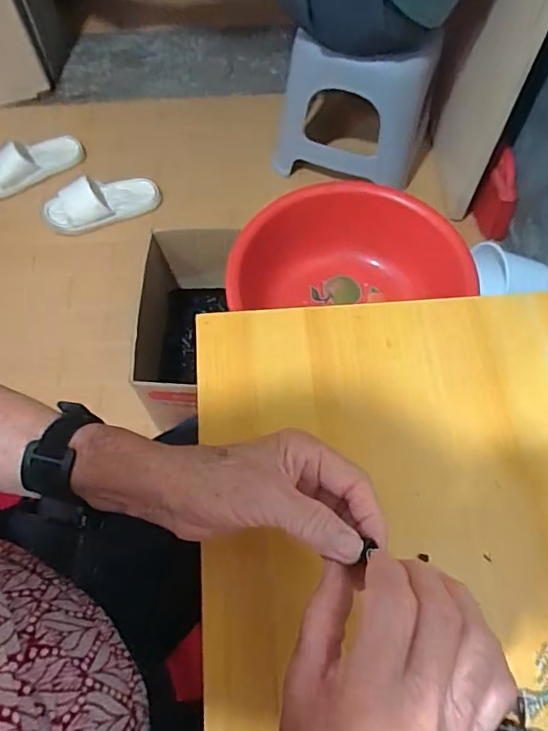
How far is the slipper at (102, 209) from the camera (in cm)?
112.9
